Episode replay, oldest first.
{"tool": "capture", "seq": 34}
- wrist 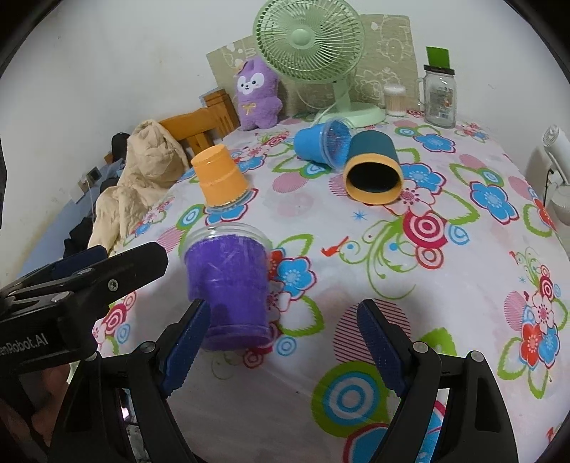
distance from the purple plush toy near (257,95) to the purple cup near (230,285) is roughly 0.533 m
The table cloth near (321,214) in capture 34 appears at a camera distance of 0.241 m.
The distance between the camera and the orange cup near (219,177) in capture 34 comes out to 0.271 m.
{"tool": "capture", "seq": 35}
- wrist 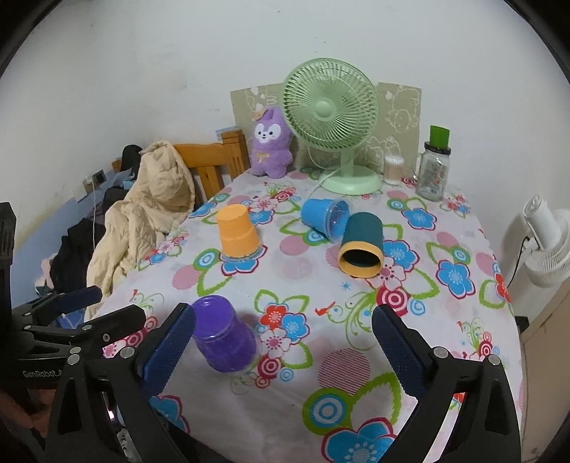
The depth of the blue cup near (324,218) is 0.347 m.
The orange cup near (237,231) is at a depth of 0.343 m.
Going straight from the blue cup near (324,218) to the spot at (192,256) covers 0.258 m.
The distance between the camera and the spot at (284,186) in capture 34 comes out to 0.300 m.
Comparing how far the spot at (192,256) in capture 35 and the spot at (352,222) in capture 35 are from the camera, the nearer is the spot at (352,222) in capture 35.
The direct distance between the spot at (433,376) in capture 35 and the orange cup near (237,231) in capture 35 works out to 0.323 m.
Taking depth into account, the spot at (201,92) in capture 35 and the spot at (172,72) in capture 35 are 0.187 m apart.
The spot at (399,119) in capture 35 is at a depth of 0.481 m.
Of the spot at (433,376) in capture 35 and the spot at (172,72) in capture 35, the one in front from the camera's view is the spot at (433,376) in capture 35.
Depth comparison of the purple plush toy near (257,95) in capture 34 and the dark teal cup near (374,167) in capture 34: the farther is the purple plush toy.
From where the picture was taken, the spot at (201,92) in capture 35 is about 0.620 m away.
